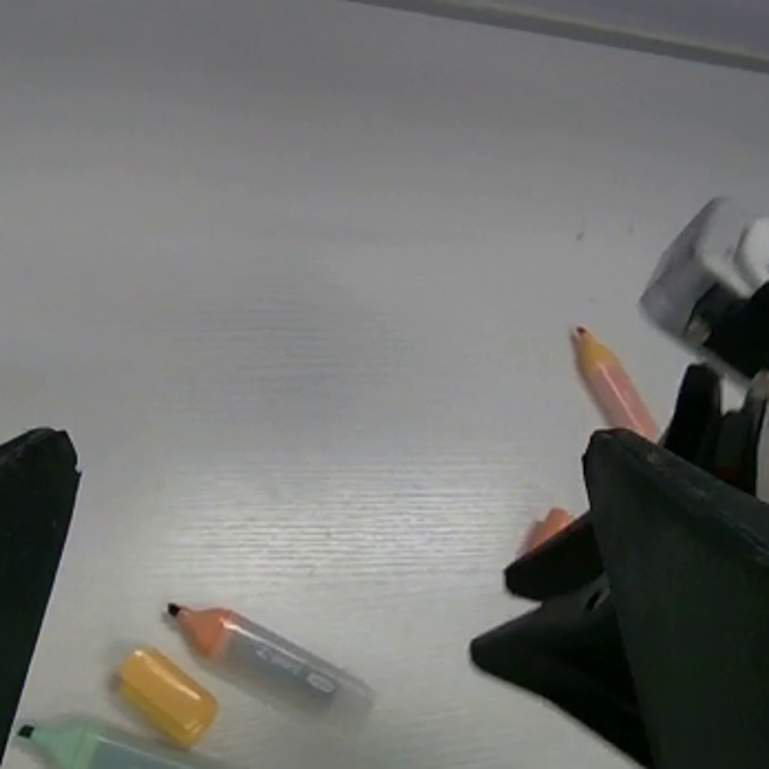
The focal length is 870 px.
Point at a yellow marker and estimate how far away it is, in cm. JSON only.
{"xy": [171, 701], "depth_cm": 36.0}
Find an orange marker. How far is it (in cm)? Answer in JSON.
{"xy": [279, 670], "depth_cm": 38.5}
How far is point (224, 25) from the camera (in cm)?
56.9
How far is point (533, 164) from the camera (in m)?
0.60
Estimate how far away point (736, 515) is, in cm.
10.0
